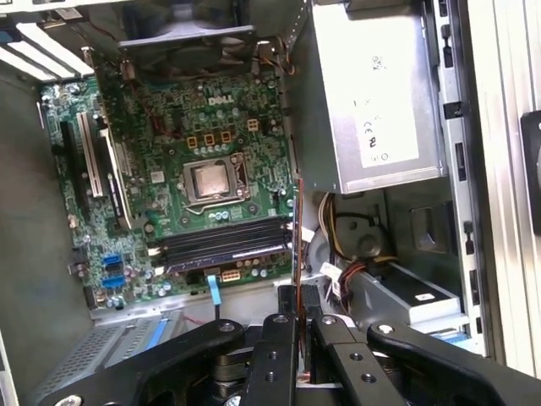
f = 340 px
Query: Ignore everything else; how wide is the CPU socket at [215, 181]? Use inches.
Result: 2.6 inches
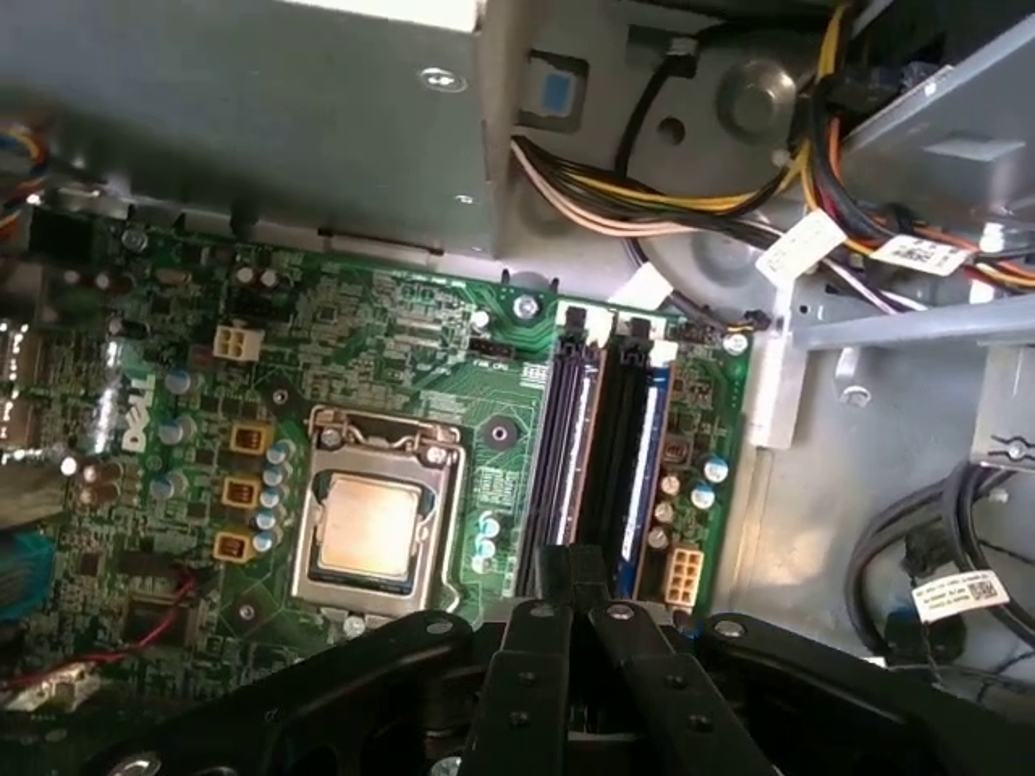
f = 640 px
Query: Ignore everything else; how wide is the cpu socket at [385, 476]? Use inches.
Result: 2.0 inches
